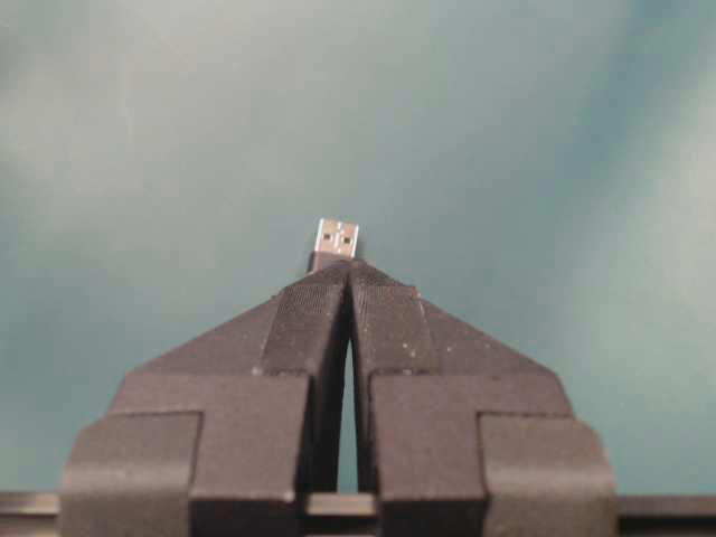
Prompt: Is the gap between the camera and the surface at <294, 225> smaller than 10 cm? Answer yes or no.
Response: No

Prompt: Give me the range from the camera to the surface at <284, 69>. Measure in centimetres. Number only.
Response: 20.3

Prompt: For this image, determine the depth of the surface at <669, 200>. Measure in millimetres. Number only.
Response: 214

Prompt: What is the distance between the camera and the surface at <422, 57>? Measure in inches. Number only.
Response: 8.3

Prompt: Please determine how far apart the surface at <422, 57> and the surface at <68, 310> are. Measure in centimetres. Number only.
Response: 12.0

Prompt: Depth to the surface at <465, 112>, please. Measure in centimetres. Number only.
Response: 21.3

